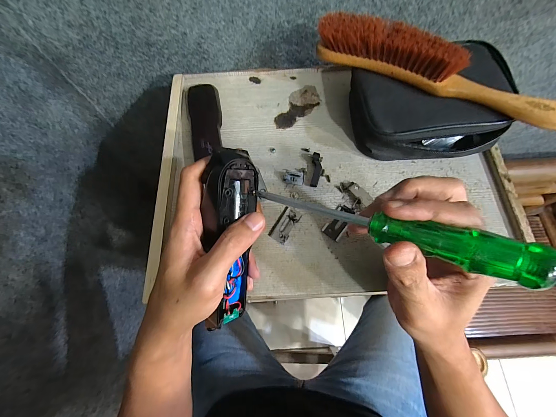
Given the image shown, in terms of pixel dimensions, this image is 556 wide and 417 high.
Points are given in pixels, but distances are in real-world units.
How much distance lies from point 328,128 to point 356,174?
7.2 cm

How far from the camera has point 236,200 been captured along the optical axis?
21.4 centimetres

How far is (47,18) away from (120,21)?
0.280 ft

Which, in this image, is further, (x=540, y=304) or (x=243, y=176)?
(x=540, y=304)

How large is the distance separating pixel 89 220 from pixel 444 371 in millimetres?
590

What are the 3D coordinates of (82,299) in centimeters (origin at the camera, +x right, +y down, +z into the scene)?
(-35.2, 16.3, 45.1)

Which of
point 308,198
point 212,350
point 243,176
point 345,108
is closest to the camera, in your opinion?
point 243,176

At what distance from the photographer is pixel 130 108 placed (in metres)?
0.451

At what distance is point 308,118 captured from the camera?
0.328 m

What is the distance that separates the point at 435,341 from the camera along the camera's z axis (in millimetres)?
189

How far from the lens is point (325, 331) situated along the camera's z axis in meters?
1.069

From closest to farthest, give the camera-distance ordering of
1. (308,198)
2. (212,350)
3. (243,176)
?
1. (243,176)
2. (308,198)
3. (212,350)

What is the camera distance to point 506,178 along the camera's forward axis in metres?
0.280

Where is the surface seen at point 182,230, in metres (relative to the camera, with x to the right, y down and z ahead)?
(-0.076, 0.018, 0.200)

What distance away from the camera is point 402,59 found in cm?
25.8

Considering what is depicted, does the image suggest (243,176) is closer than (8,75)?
Yes

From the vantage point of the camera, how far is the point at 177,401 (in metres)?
0.269

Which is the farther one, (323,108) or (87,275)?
(87,275)

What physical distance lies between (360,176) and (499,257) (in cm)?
17.4

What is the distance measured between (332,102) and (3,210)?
46.0 centimetres

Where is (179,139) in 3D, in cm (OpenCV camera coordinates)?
(-12.7, -8.9, 32.3)

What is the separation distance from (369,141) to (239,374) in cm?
50.5

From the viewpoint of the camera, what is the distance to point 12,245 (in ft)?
1.115
